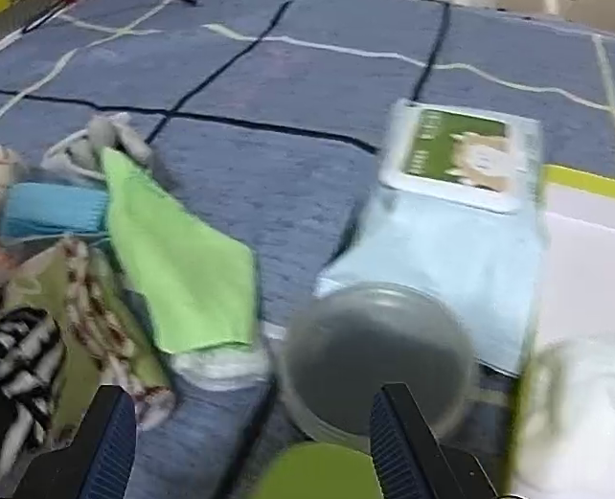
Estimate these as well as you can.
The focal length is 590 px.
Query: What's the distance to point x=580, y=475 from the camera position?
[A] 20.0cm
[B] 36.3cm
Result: A
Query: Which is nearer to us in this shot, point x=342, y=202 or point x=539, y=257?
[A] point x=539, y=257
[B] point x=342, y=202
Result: A
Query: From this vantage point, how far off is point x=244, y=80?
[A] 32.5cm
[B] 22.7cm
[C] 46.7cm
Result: C
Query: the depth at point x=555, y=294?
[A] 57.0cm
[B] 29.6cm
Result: B
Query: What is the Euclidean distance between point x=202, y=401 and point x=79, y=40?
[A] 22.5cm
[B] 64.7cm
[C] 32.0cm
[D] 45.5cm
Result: D
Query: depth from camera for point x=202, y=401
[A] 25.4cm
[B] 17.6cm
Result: A
